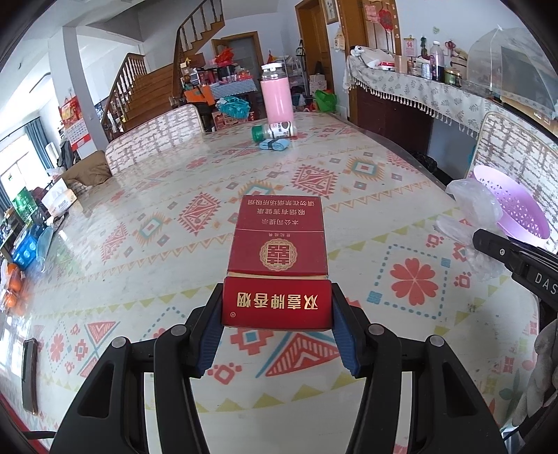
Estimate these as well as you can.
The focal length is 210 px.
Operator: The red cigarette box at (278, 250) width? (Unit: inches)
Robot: Just about 2.1 in.
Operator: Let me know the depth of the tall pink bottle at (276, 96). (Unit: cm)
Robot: Its depth is about 44.6 cm.
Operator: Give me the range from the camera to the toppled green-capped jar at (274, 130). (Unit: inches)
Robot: Its depth is about 17.8 in.
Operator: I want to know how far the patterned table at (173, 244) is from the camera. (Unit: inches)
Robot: 10.8 in or so.
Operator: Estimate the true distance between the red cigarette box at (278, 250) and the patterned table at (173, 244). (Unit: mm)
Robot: Straight line: 212 mm.
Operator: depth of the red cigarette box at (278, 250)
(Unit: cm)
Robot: 12.0 cm from the camera.
